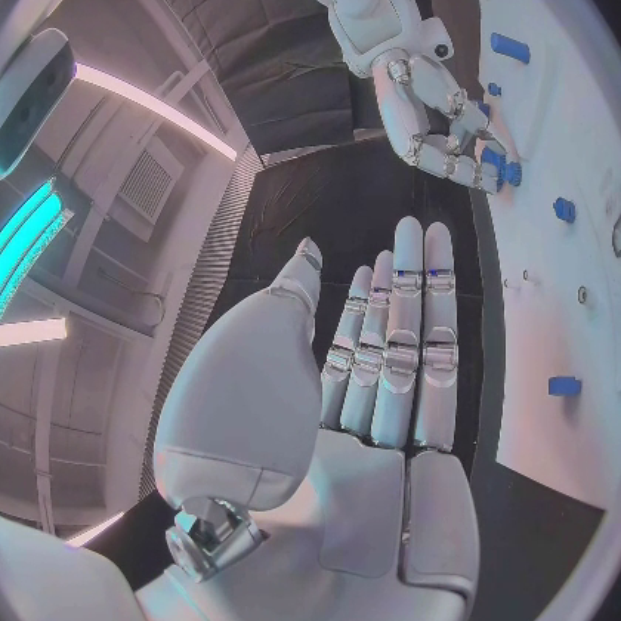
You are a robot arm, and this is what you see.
(1) What's the range from the camera to the surface at column 460, row 428?
[A] 5.4 cm
[B] 48.3 cm
[C] 11.2 cm
[D] 23.3 cm
Solution: [B] 48.3 cm
(2) Please tell me whether the surface at column 333, row 231 or the surface at column 324, row 323 is farther from the camera.
[A] the surface at column 324, row 323
[B] the surface at column 333, row 231
Solution: [B] the surface at column 333, row 231
(3) Which is more close to camera, the surface at column 311, row 194 or the surface at column 469, row 312?
[A] the surface at column 311, row 194
[B] the surface at column 469, row 312
Solution: [B] the surface at column 469, row 312
(4) I want to know how far the surface at column 469, row 312 is from the surface at column 311, row 194.
[A] 88.2 cm
[B] 23.2 cm
[C] 45.2 cm
Solution: [A] 88.2 cm
(5) Give me the range from the camera to the surface at column 148, row 303.
[A] 287.1 cm
[B] 75.2 cm
[C] 146.9 cm
Solution: [C] 146.9 cm
(6) Is the surface at column 176, row 330 nearer than 300 cm to the camera or not?
[A] No
[B] Yes
Solution: [B] Yes
(7) What is the direct line distance between the surface at column 176, row 330 and the surface at column 324, row 323?
[A] 231.1 cm
[B] 119.1 cm
Solution: [B] 119.1 cm
